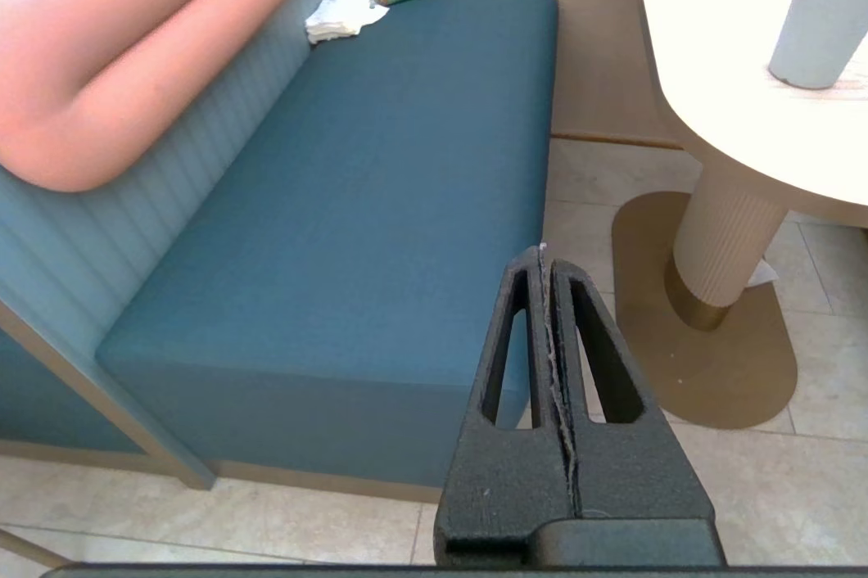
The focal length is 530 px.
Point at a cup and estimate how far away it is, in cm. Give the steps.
Position in the image: (823, 33)
Edge pixels: (786, 17), (860, 43)
Span in pixels = √((860 − 786)² + (43 − 17)²) = 78 px
Actual span ≈ 6.4 cm
Distance from the camera = focal length × actual span / span in pixels = 530 × 6.4 / 78 = 43.5 cm
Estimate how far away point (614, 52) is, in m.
1.449
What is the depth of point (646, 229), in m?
1.362
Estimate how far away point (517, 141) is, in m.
0.851
